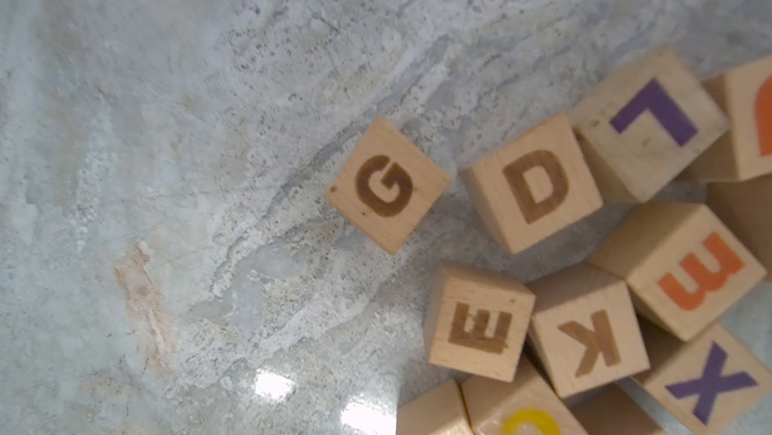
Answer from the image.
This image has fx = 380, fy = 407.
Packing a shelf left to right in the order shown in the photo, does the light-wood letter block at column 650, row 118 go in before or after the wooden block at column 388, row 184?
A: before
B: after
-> B
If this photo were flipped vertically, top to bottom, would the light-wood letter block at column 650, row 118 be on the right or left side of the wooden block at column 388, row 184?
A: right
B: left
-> A
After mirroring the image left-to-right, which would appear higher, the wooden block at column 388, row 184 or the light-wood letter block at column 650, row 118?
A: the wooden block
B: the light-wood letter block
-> B
